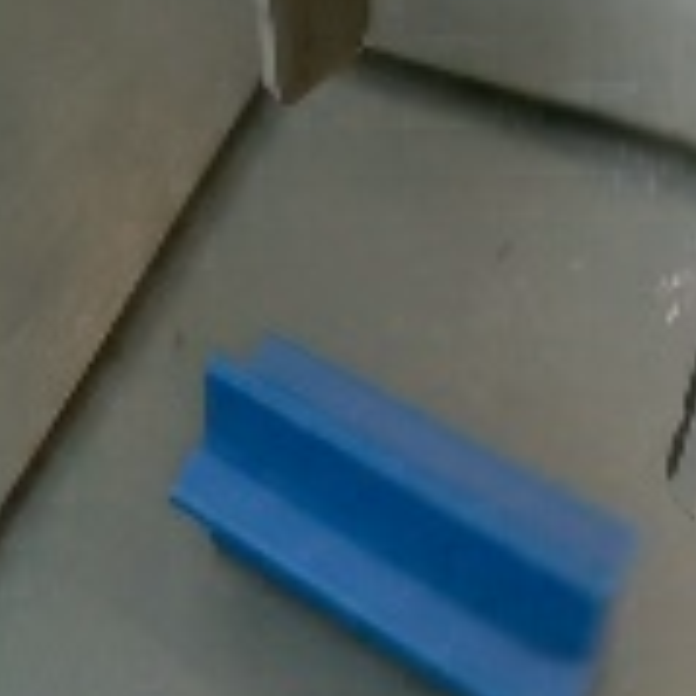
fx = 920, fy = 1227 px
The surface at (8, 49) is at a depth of 0.267 metres.
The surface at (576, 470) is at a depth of 0.241 metres.
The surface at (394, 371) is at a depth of 0.264 metres.
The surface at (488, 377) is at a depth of 0.260 metres.
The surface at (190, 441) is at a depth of 0.259 metres.
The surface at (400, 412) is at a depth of 0.220 metres.
